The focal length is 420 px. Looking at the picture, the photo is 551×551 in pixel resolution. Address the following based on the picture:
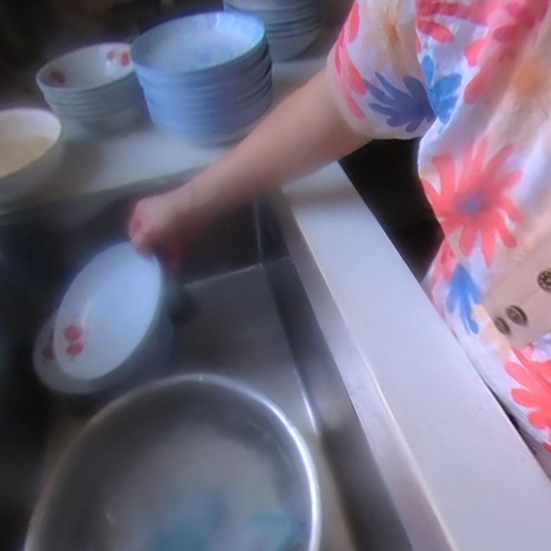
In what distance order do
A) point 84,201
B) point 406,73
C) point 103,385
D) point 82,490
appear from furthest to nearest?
1. point 84,201
2. point 103,385
3. point 82,490
4. point 406,73

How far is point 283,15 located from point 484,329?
54.0 centimetres

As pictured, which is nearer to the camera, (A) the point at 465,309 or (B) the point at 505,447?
(B) the point at 505,447

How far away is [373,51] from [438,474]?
29.7 centimetres

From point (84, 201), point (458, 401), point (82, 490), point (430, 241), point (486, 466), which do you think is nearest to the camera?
point (486, 466)

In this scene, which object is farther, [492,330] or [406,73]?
[492,330]

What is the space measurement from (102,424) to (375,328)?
305 mm

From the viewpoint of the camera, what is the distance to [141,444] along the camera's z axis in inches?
17.89

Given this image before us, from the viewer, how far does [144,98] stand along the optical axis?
0.57 metres

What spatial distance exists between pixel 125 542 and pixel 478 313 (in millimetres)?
390

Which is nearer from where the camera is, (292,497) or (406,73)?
(406,73)

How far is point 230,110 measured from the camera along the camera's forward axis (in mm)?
548

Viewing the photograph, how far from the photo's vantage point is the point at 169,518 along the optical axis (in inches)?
16.85

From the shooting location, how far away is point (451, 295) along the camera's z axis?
35.7 cm

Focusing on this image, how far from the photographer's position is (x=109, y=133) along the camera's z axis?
601 mm

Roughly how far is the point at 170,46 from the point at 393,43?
0.41 meters

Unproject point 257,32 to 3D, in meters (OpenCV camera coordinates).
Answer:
(-0.025, -0.333, 0.570)

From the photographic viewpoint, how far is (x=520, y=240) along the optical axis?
21.3cm

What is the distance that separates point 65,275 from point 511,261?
621 mm

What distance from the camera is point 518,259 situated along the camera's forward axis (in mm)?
215

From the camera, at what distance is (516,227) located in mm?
211

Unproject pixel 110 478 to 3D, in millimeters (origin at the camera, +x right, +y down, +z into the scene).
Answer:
(-171, 209, 431)

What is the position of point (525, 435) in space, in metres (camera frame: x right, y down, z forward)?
(0.194, 0.123, 0.323)
